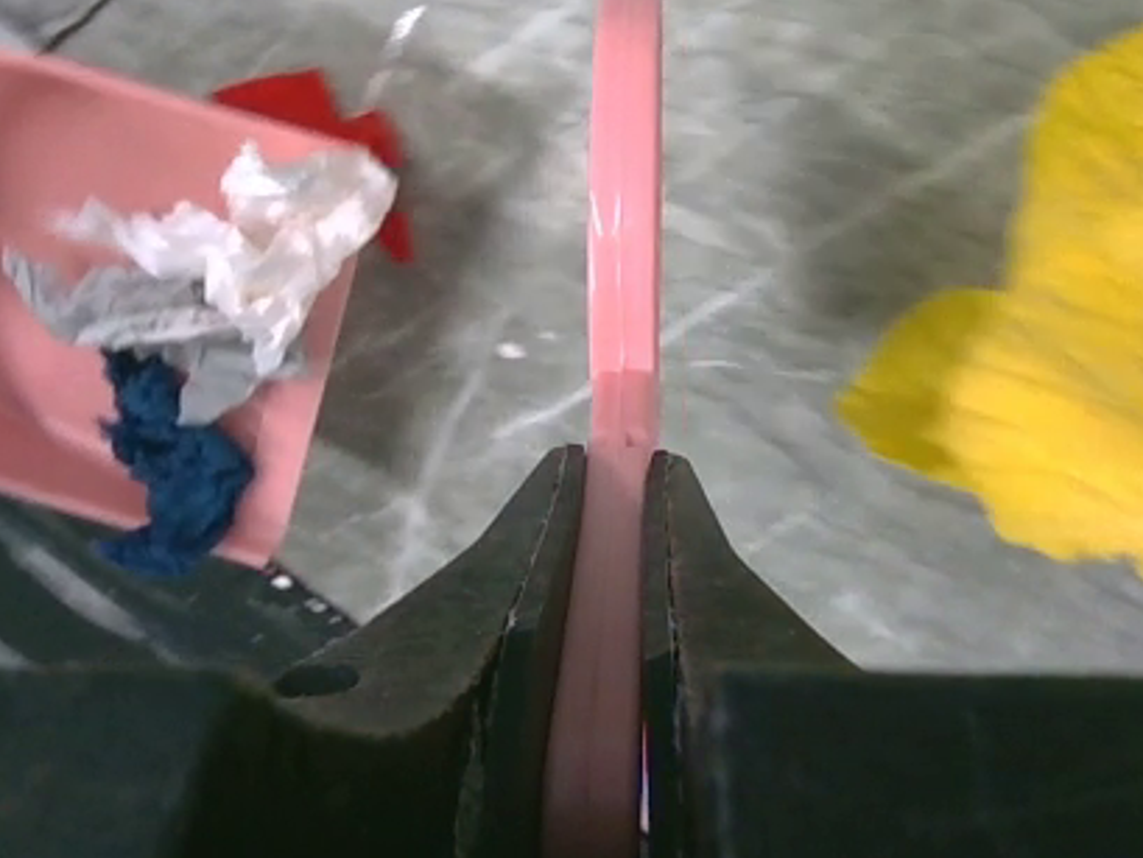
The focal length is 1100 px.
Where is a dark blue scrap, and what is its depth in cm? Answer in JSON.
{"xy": [194, 470], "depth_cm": 33.2}
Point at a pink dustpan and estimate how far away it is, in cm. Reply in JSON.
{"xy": [1, 143], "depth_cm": 31.7}
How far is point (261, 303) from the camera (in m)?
0.297
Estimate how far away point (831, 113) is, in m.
0.331
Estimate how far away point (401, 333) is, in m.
0.386
